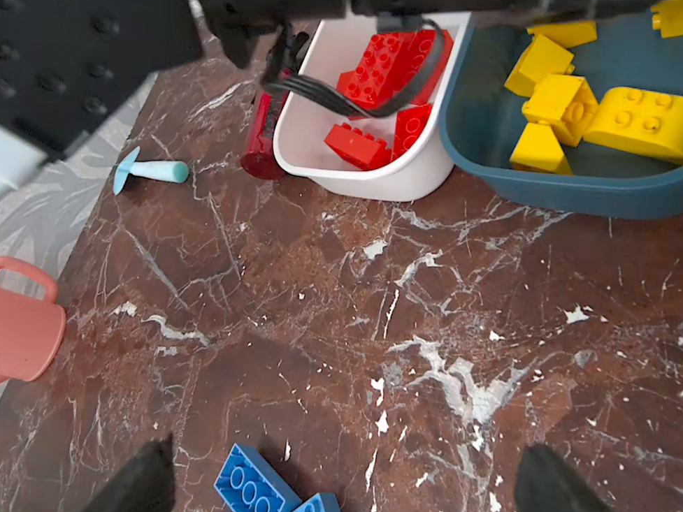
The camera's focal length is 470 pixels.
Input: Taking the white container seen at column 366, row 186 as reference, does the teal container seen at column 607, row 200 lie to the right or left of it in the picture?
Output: right
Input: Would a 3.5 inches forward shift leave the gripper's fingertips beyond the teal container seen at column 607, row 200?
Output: no
